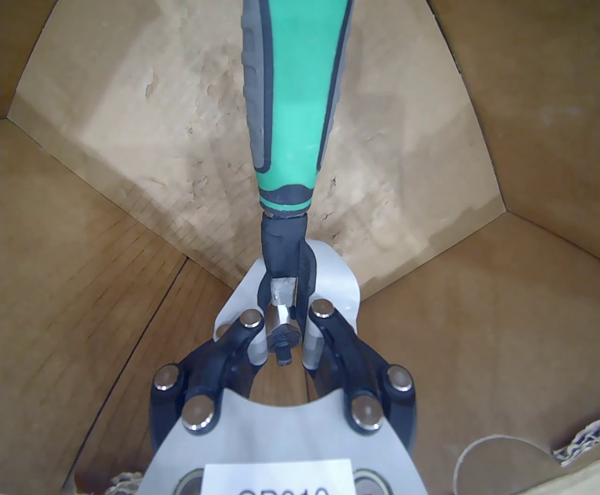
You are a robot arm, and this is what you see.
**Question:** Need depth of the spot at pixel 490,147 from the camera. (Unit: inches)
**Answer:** 6 inches

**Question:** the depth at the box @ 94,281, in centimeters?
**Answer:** 12 centimeters

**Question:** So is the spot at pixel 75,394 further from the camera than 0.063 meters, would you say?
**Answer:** yes

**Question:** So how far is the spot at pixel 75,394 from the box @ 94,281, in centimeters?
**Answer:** 5 centimeters

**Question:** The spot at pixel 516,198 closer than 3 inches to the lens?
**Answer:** no

